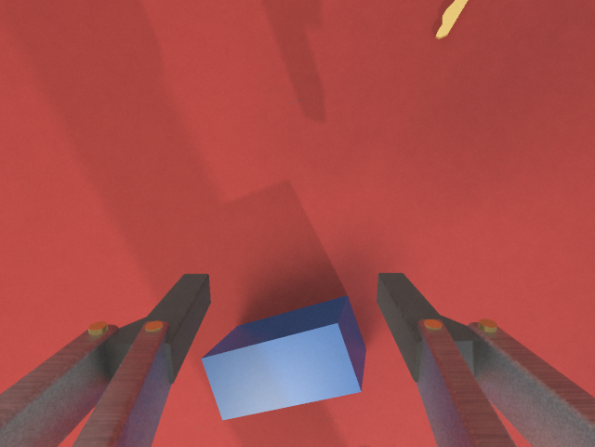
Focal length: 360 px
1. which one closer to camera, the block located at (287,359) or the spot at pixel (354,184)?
the block located at (287,359)
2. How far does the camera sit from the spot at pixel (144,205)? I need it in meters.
approximately 0.229 meters
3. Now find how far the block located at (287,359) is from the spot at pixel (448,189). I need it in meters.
approximately 0.116 meters
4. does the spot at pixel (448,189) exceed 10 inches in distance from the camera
no
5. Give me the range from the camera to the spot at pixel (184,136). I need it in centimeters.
approximately 21.8 centimeters
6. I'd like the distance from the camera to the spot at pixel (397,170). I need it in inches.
approximately 7.5 inches
